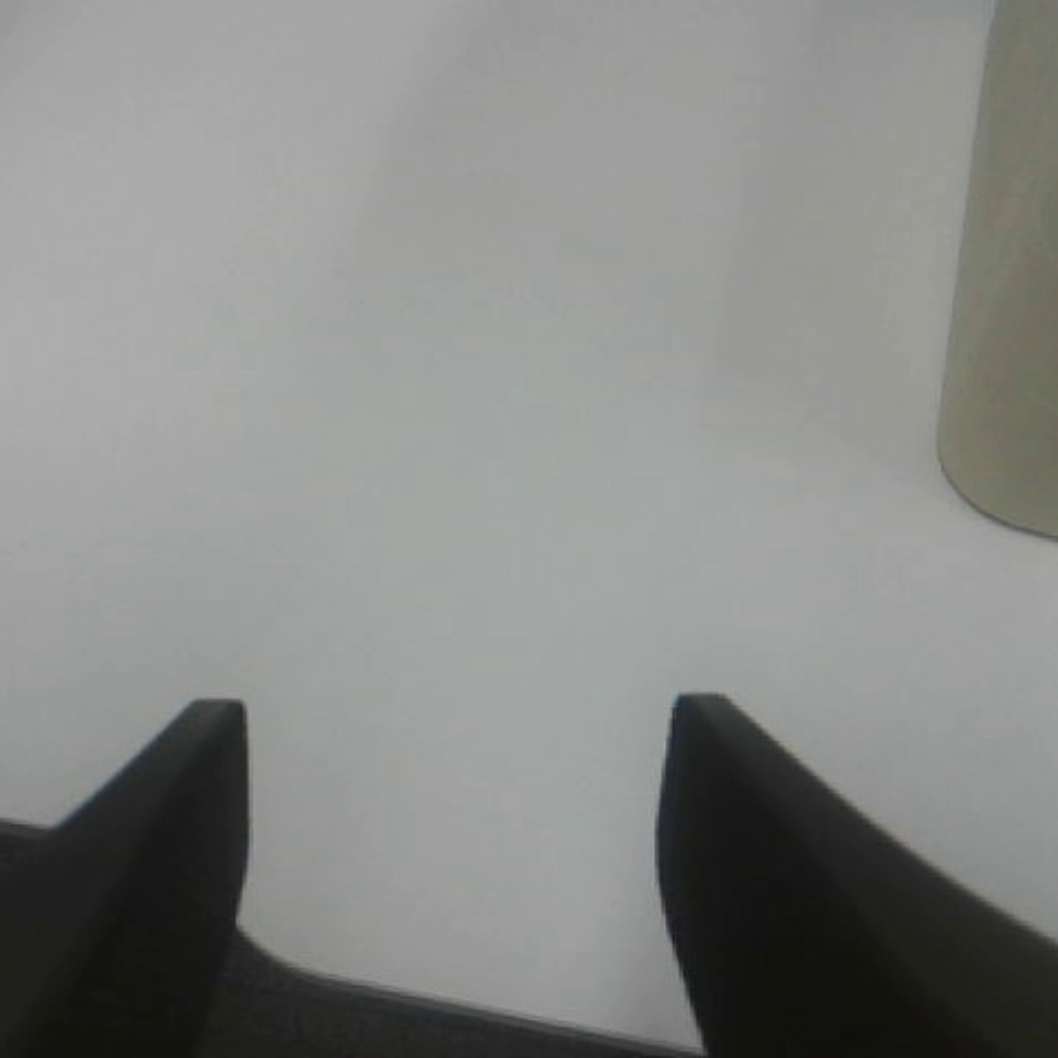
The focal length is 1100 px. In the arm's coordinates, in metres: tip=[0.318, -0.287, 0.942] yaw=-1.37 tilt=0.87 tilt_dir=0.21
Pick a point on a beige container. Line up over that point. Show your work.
Beige container: pixel (1056, 265)
Where the gripper would land: (441, 975)
Offset right in the image ≈ 0.166 m
Offset up in the image ≈ 0.166 m
Image right, in the arm's axes = (cos(yaw), sin(yaw)) = (cos(-1.37), sin(-1.37)) = (0.199, -0.980)
Image up, in the arm's axes = (-sin(yaw), cos(yaw)) = (0.980, 0.199)
Move = offset right × image right + offset up × image up = 0.166 × (0.199, -0.980) + 0.166 × (0.980, 0.199) = (0.196, -0.130) m
New position = tip + move = (0.318, -0.287) + (0.196, -0.130) = (0.514, -0.417) m
Length of the move = √(0.196² + (-0.130)²) = 0.235 m
Already lined up (within 0.02 m)? 0.235 ≥ 0.02, so no
